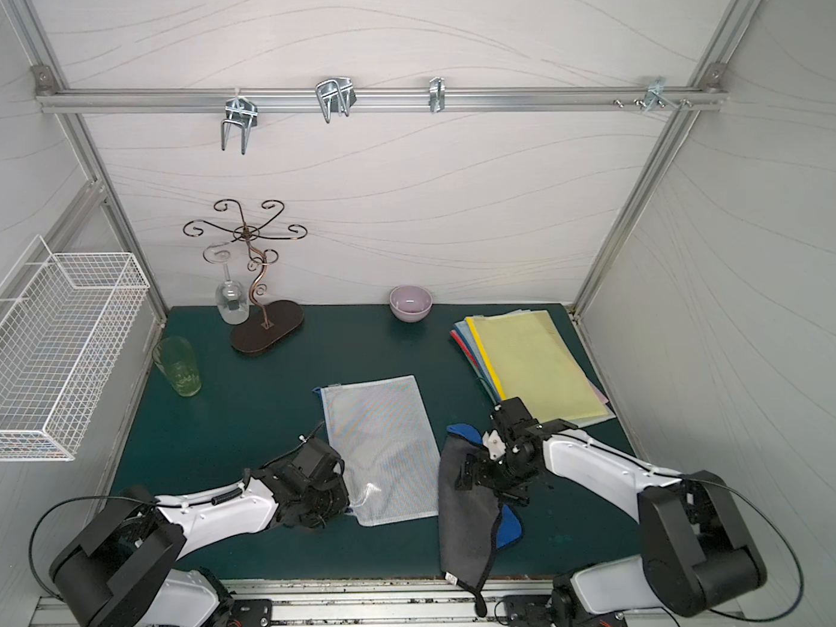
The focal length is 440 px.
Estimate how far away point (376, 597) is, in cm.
78.7
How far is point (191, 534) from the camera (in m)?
0.472
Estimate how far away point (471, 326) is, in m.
1.175
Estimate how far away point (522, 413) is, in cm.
75.3
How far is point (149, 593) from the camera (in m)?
0.442
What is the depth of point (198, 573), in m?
0.655
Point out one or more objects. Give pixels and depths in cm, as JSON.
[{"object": "lilac ceramic bowl", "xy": [408, 304], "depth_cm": 121.4}, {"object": "dark oval stand base", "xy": [268, 326], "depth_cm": 118.5}, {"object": "green plastic cup", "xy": [181, 371], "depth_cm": 101.3}, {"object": "hanging wine glass", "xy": [230, 305], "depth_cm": 98.1}]
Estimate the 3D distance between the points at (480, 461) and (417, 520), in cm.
17.4
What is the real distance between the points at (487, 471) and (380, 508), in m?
0.226
